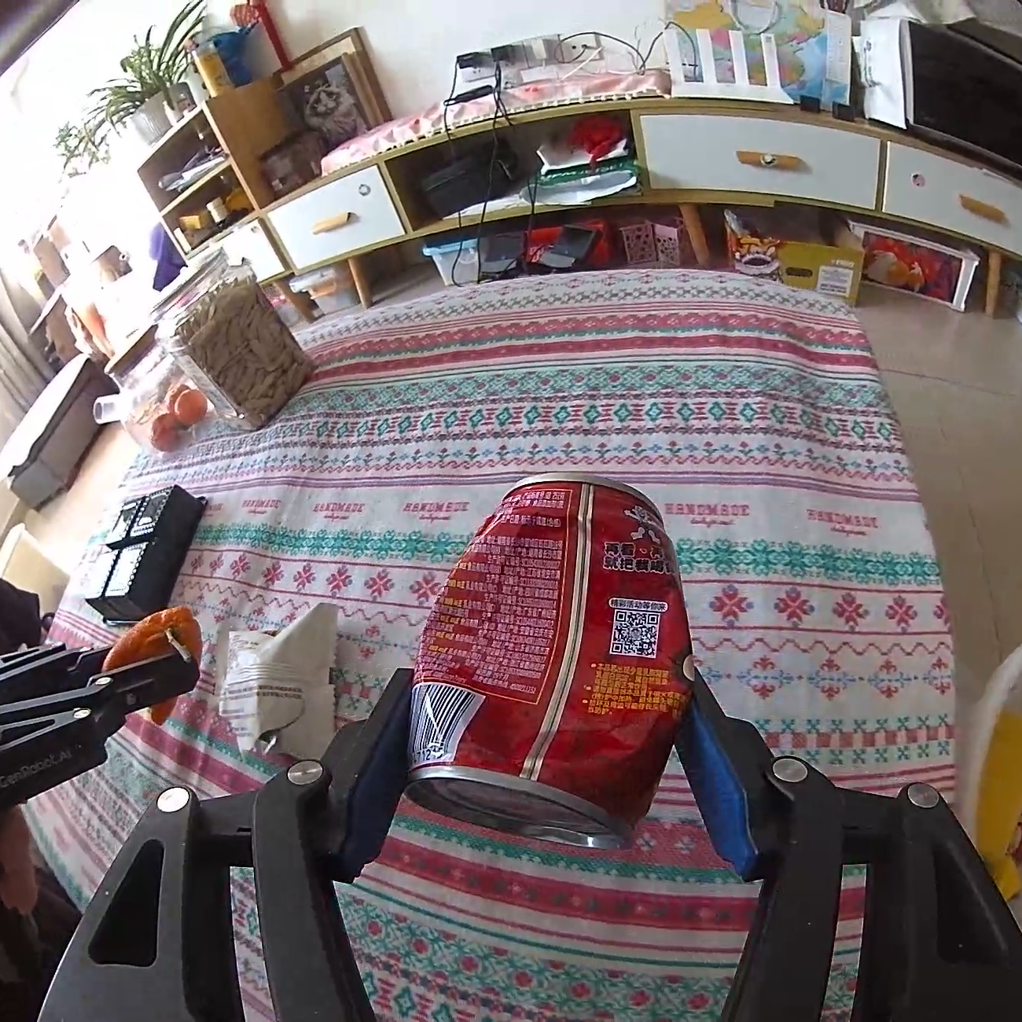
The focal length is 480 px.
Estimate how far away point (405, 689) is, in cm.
10.3
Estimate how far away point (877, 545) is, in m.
0.195
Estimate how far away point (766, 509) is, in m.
0.212
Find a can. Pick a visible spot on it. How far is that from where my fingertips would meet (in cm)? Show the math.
Where the fingertips would meet: at (552, 686), depth ≈ 12.9 cm
Can: at (555, 675), depth ≈ 9.9 cm
Forward = object depth − fingertip depth = 9.9 − 12.9 = -3.0 cm
Right of the fingertips ≈ 0.0 cm
Down from the fingertips ≈ -1.1 cm
Total distance = √(forward² + right² + down²) = √((-3.0)² + 0.0² + (-1.1)²) = 3.2 cm
